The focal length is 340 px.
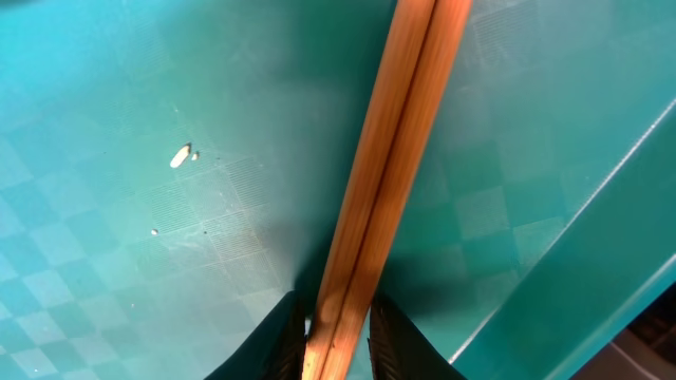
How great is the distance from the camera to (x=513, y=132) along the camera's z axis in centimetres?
7.6

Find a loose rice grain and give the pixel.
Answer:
(182, 158)

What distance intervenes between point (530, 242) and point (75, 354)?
0.143 metres

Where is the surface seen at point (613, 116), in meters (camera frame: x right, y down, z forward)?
(0.060, -0.016, 0.073)

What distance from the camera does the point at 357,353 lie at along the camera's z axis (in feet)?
0.342

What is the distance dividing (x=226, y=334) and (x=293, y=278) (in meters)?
0.031

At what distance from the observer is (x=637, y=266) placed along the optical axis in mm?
74

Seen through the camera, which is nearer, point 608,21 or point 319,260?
point 608,21

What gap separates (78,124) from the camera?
0.271 feet

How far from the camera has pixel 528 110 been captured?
74 millimetres

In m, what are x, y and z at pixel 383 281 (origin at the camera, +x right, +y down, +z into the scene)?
(0.013, 0.025, 0.093)

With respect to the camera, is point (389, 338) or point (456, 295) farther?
point (456, 295)

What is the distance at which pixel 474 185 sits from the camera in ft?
0.266

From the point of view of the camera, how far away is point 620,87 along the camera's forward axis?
0.071m

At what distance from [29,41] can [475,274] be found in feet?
0.394

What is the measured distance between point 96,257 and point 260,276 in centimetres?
4.7

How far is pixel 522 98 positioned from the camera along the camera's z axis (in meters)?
0.074
